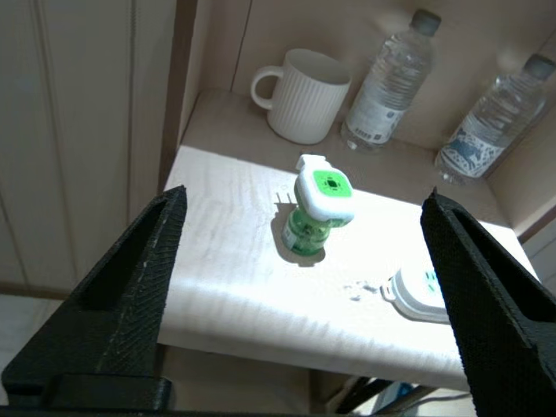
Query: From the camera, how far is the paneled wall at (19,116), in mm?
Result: 606
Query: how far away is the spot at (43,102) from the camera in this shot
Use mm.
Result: 590
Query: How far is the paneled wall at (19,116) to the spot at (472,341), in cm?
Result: 71.8
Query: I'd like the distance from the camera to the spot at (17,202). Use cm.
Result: 74.6
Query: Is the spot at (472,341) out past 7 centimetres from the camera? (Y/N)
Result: Y
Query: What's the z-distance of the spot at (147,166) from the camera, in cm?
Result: 68.6
